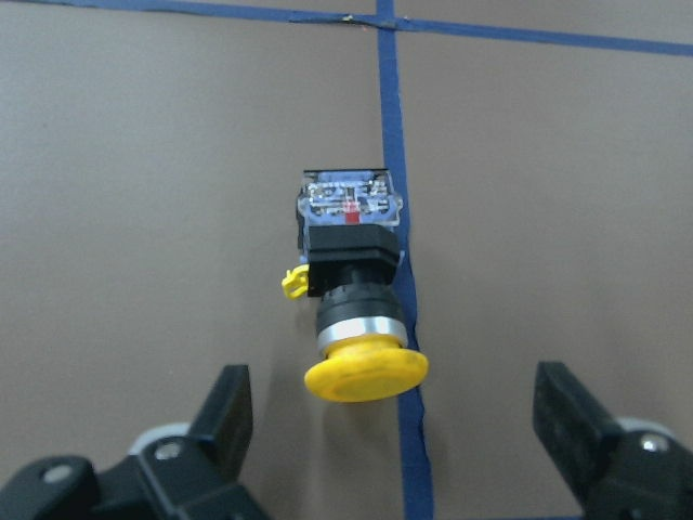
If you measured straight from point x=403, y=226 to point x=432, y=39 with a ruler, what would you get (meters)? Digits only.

0.118

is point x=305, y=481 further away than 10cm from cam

yes

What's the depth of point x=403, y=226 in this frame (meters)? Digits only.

0.210

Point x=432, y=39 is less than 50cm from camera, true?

yes

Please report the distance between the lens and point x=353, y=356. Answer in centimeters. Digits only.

14.6

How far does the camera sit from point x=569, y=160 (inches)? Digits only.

9.4

